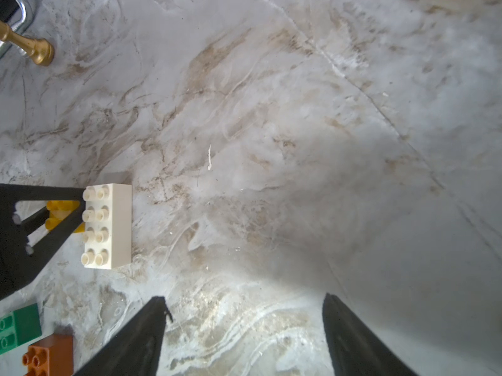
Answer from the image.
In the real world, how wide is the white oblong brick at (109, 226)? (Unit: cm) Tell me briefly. Approximately 3.8 cm.
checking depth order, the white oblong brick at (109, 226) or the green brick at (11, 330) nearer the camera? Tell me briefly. The white oblong brick is in front.
